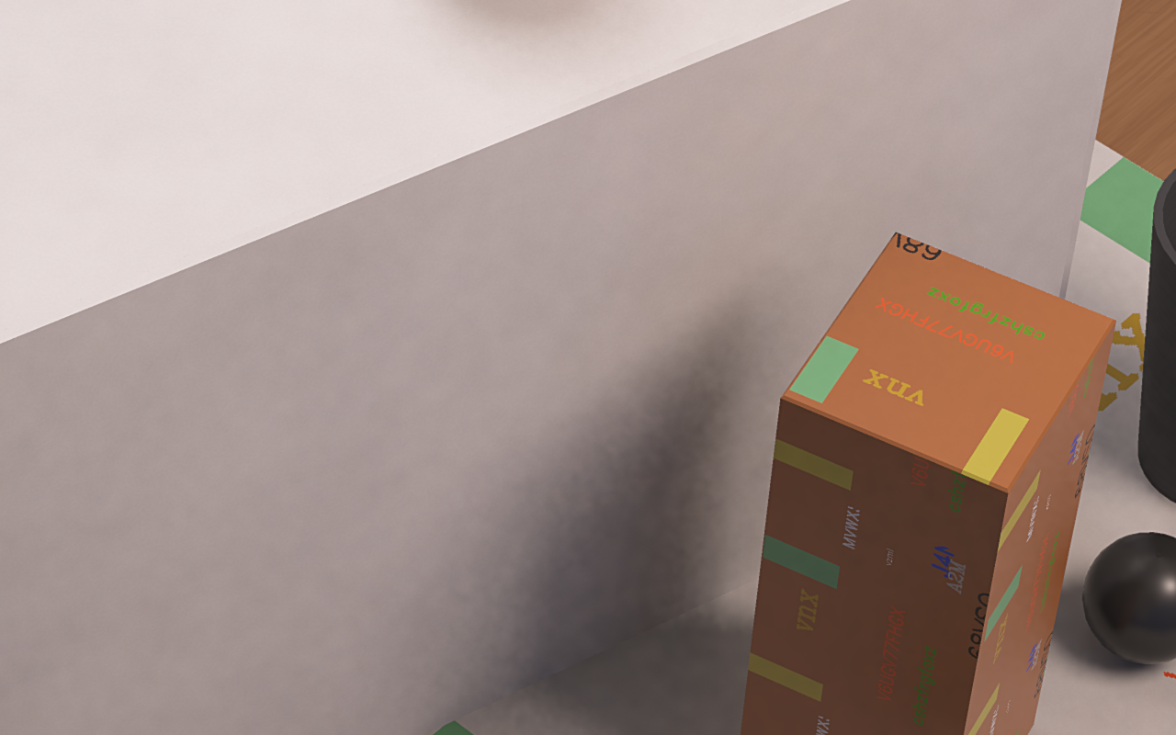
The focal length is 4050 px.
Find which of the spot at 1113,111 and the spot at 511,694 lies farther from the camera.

The spot at 1113,111

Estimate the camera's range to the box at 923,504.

1.13 m

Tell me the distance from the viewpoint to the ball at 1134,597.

1.29 m

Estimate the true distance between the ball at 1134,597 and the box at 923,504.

0.18 m

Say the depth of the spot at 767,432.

1.28 m

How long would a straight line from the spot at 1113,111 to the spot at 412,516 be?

1.41 m

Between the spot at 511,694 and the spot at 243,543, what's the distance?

0.16 m

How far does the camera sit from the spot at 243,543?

1.17 m

